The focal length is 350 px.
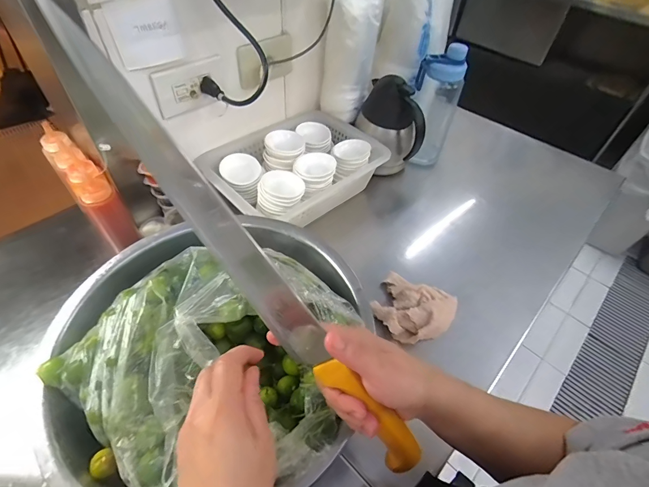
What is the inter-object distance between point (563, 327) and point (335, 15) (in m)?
1.565

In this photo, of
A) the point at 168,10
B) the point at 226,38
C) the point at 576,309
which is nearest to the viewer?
the point at 168,10

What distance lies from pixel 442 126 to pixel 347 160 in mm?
291

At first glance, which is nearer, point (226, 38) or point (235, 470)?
point (235, 470)

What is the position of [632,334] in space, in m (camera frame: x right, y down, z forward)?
(1.316, 0.387, 1.488)

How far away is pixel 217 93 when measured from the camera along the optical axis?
0.558 meters

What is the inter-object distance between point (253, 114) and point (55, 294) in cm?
47.6

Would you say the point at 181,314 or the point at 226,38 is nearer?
the point at 181,314

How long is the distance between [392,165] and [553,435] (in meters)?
0.584

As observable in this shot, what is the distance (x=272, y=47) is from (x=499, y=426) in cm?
66.1

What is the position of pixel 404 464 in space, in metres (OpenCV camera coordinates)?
(0.070, 0.192, 0.303)

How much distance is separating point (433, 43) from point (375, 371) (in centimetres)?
72.1

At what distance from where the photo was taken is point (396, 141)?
735mm

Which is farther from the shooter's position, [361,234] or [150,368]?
[361,234]

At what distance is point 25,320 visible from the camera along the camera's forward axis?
1.702 feet

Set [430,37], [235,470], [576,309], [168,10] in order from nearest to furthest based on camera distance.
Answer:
[235,470] → [168,10] → [430,37] → [576,309]

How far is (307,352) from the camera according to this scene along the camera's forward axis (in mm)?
279

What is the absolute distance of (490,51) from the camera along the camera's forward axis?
218.1cm

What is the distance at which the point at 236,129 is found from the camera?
72.8 cm

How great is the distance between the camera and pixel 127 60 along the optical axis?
0.470m

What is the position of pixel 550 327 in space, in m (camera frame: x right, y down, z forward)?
(0.982, 0.363, 1.516)

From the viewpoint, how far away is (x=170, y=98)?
54.0 centimetres

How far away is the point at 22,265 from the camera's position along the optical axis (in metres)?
0.607
